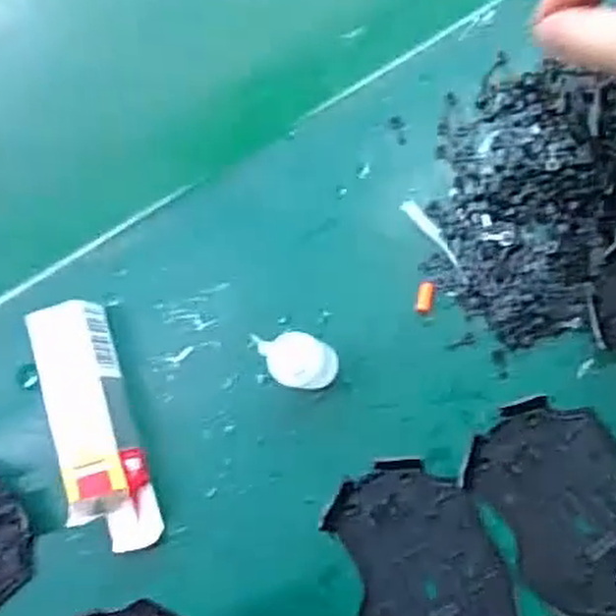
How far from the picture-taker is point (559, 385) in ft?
1.17

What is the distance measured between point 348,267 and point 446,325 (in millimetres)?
59

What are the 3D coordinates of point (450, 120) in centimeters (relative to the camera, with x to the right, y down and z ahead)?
(7.2, -9.2, 38.6)

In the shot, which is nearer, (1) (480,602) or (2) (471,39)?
(1) (480,602)

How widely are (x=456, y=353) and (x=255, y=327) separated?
10.4 cm

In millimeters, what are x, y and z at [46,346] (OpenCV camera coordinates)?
(-125, 20, 387)

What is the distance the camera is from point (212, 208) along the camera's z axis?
423 mm

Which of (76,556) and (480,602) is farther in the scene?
(76,556)

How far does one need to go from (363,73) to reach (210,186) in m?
0.10

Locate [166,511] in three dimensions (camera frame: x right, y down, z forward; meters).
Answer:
(-0.071, 0.105, 0.396)

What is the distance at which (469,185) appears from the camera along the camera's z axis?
37.7 cm

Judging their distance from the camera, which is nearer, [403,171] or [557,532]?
[557,532]

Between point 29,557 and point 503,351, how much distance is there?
26.3cm

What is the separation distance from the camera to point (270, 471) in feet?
1.27

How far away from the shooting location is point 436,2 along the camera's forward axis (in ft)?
1.33

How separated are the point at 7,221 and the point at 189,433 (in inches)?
8.73

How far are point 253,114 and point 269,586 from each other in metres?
0.25

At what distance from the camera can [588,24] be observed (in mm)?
279

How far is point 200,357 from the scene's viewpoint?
0.41 m

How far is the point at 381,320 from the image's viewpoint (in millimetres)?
384

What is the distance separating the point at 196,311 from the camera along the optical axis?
411mm
